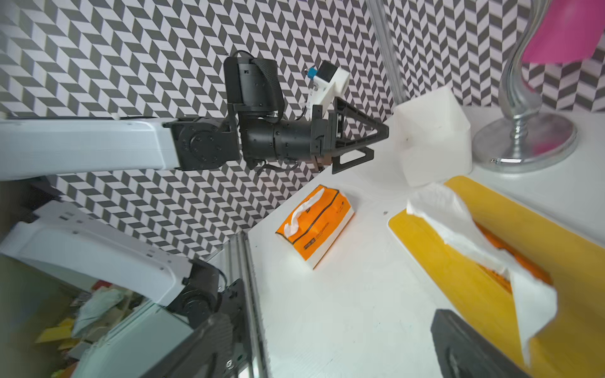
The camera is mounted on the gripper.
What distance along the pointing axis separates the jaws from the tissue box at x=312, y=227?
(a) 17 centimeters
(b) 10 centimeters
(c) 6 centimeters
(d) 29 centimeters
(d) 29 centimeters
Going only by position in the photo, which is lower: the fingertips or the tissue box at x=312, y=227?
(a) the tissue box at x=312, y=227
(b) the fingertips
(b) the fingertips
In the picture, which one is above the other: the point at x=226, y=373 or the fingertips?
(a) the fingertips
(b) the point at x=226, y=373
(a) the fingertips
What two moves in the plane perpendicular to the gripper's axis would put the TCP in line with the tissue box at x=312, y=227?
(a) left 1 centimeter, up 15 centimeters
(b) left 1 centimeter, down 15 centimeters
(b) left 1 centimeter, down 15 centimeters
